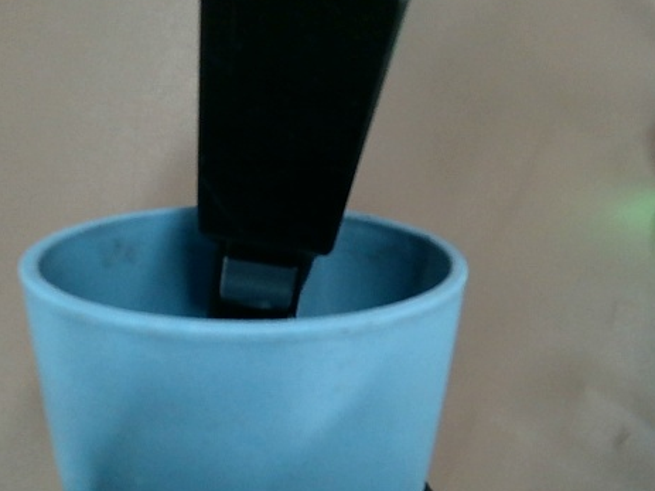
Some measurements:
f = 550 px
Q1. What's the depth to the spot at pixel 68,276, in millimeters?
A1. The spot at pixel 68,276 sits about 106 mm away.

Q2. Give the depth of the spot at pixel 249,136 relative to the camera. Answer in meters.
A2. It's about 0.097 m away.

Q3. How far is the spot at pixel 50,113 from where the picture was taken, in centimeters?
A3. That's 49.0 cm.

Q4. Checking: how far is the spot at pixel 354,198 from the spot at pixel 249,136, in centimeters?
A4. approx 47.9 cm

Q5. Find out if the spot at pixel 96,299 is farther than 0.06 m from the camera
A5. Yes.

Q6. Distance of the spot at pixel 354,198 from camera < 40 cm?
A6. No.

